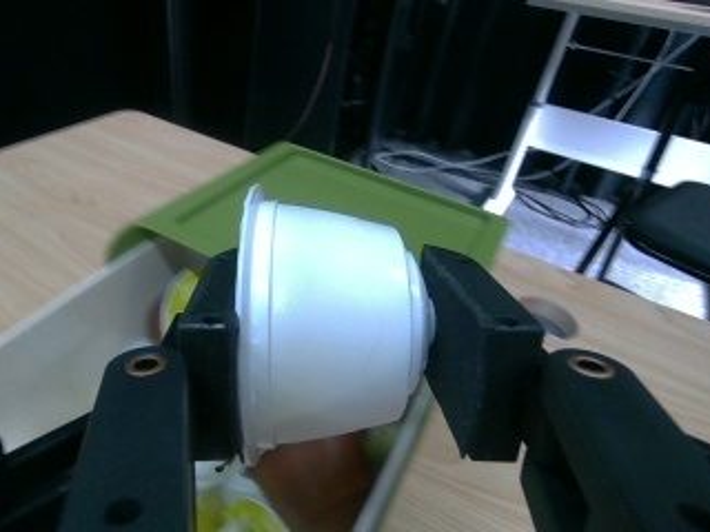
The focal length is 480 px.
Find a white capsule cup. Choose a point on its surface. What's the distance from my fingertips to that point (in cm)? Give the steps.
Where the fingertips would meet: at (328, 293), depth ~ 11.2 cm
White capsule cup: at (325, 326), depth ~ 8.0 cm
Ahead = object depth - fingertip depth = 8.0 - 11.2 = -3.2 cm
Right of the fingertips ~ -0.3 cm
Down from the fingertips ~ 0.4 cm
Straight-line distance = sqrt(ahead**2 + right**2 + down**2) = sqrt((-3.2)**2 + (-0.3)**2 + 0.4**2) = 3.2 cm
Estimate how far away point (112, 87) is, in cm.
133.0
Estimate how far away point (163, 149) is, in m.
0.56
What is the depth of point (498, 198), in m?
1.78
